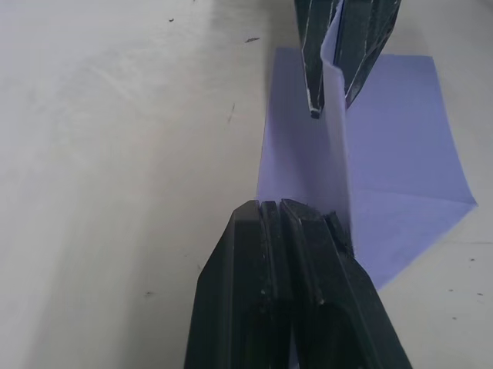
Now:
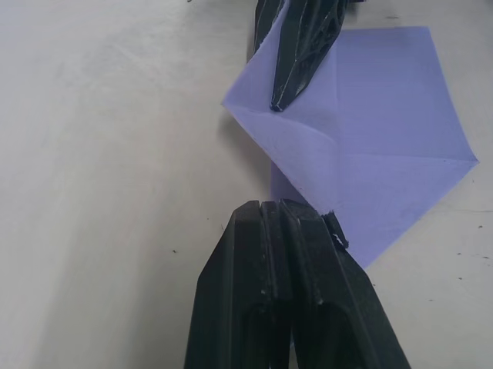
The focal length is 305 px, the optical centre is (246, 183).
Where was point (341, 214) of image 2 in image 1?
hidden
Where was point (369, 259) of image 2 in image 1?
hidden
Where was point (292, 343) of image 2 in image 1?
on the gripper
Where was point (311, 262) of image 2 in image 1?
on the gripper
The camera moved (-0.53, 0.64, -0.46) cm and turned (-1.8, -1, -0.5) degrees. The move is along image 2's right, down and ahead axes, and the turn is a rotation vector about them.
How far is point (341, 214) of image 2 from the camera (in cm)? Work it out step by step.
Same point in image 1: hidden, so can't triangulate
Estimated depth ≈ 10.3 cm
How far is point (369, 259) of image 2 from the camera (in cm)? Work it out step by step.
Same point in image 1: hidden, so can't triangulate
Estimated depth ≈ 9.4 cm
